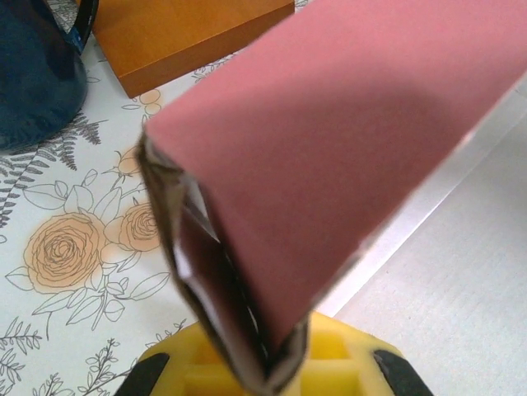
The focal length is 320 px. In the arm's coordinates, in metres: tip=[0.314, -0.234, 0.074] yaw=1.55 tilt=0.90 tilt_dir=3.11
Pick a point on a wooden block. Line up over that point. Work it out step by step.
Wooden block: at (154, 41)
Going straight down, the gripper lands at: (269, 328)
Gap right in the image ≈ -0.067 m
Gap up in the image ≈ 0.158 m
Image right, in the arm's axes = (cos(yaw), sin(yaw)) = (cos(1.55), sin(1.55)) = (0.021, 1.000)
Image up, in the arm's axes = (-sin(yaw), cos(yaw)) = (-1.000, 0.021)
Move = gap right × image right + gap up × image up = -0.067 × (0.021, 1.000) + 0.158 × (-1.000, 0.021) = (-0.159, -0.064) m
Target = tip + move = (0.314, -0.234) + (-0.159, -0.064) = (0.155, -0.298) m
Distance to move = √((-0.159)² + (-0.064)²) = 0.171 m
Lined up before moving (within 0.02 m)? 0.171 ≥ 0.02, so no
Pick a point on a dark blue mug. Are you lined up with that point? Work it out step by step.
Dark blue mug: at (43, 73)
Going straight down, the gripper lands at: (269, 328)
Gap right in the image ≈ -0.111 m
Gap up in the image ≈ 0.115 m
Image right, in the arm's axes = (cos(yaw), sin(yaw)) = (cos(1.55), sin(1.55)) = (0.021, 1.000)
Image up, in the arm's axes = (-sin(yaw), cos(yaw)) = (-1.000, 0.021)
Move = gap right × image right + gap up × image up = -0.111 × (0.021, 1.000) + 0.115 × (-1.000, 0.021) = (-0.117, -0.109) m
Target = tip + move = (0.314, -0.234) + (-0.117, -0.109) = (0.197, -0.343) m
Distance to move = √((-0.117)² + (-0.109)²) = 0.160 m
Lined up (within 0.02 m)? 0.160 ≥ 0.02, so no
